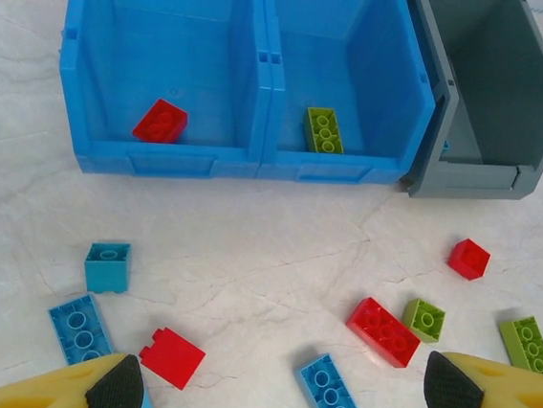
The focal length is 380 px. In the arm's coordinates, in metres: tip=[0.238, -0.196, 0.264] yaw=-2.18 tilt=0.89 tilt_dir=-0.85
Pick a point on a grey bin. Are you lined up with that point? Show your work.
Grey bin: pixel (472, 178)
Where the gripper would land, going straight down: (196, 384)
Gap right in the picture ≈ 0.266 m
Gap up in the picture ≈ 0.201 m
Picture right, in the arm's axes = (cos(yaw), sin(yaw)) = (cos(-2.18), sin(-2.18)) = (-0.572, -0.820)
Picture up, in the arm's axes = (-sin(yaw), cos(yaw)) = (0.820, -0.572)
Move = gap right × picture right + gap up × picture up = 0.266 × (-0.572, -0.820) + 0.201 × (0.820, -0.572) = (0.013, -0.333) m
Target = tip + move = (0.238, -0.196) + (0.013, -0.333) = (0.251, -0.529) m
Length of the move = √(0.013² + (-0.333)²) = 0.333 m
Lined up (within 0.02 m)? 0.333 ≥ 0.02, so no
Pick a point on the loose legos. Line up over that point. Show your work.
Loose legos: pixel (172, 357)
Where the gripper would land, going straight down: (196, 384)
Gap right in the picture ≈ -0.023 m
Gap up in the picture ≈ 0.018 m
Picture right, in the arm's axes = (cos(yaw), sin(yaw)) = (cos(-2.18), sin(-2.18)) = (-0.572, -0.820)
Picture up, in the arm's axes = (-sin(yaw), cos(yaw)) = (0.820, -0.572)
Move = gap right × picture right + gap up × picture up = -0.023 × (-0.572, -0.820) + 0.018 × (0.820, -0.572) = (0.028, 0.009) m
Target = tip + move = (0.238, -0.196) + (0.028, 0.009) = (0.266, -0.187) m
Length of the move = √(0.028² + 0.009²) = 0.029 m
Lined up already (within 0.02 m)? 0.029 ≥ 0.02, so no
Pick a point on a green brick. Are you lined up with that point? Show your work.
Green brick: pixel (324, 129)
Where the gripper would land, going straight down: (196, 384)
Gap right in the picture ≈ 0.112 m
Gap up in the picture ≈ 0.254 m
Picture right, in the arm's axes = (cos(yaw), sin(yaw)) = (cos(-2.18), sin(-2.18)) = (-0.572, -0.820)
Picture up, in the arm's axes = (-sin(yaw), cos(yaw)) = (0.820, -0.572)
Move = gap right × picture right + gap up × picture up = 0.112 × (-0.572, -0.820) + 0.254 × (0.820, -0.572) = (0.144, -0.237) m
Target = tip + move = (0.238, -0.196) + (0.144, -0.237) = (0.382, -0.433) m
Length of the move = √(0.144² + (-0.237)²) = 0.277 m
Lined up (within 0.02 m)? 0.277 ≥ 0.02, so no
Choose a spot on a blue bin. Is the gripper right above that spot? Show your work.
Blue bin: pixel (264, 170)
Where the gripper would land, going straight down: (196, 384)
Gap right in the picture ≈ 0.042 m
Gap up in the picture ≈ 0.183 m
Picture right, in the arm's axes = (cos(yaw), sin(yaw)) = (cos(-2.18), sin(-2.18)) = (-0.572, -0.820)
Picture up, in the arm's axes = (-sin(yaw), cos(yaw)) = (0.820, -0.572)
Move = gap right × picture right + gap up × picture up = 0.042 × (-0.572, -0.820) + 0.183 × (0.820, -0.572) = (0.126, -0.139) m
Target = tip + move = (0.238, -0.196) + (0.126, -0.139) = (0.364, -0.335) m
Length of the move = √(0.126² + (-0.139)²) = 0.188 m
Lined up (within 0.02 m)? 0.188 ≥ 0.02, so no
